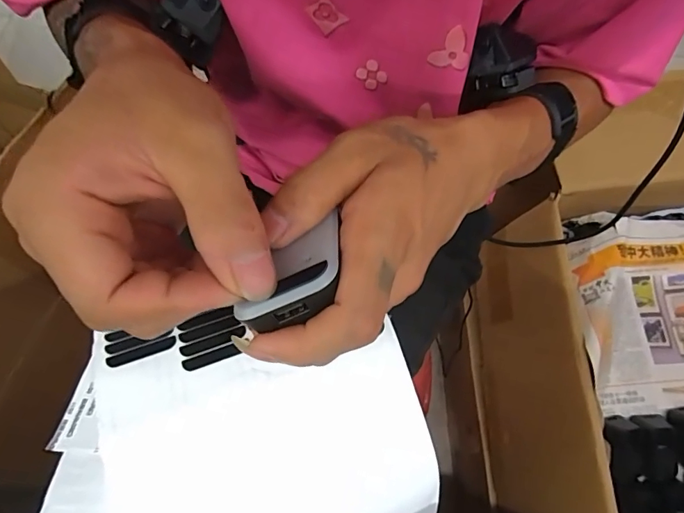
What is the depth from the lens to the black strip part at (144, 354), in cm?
26.1
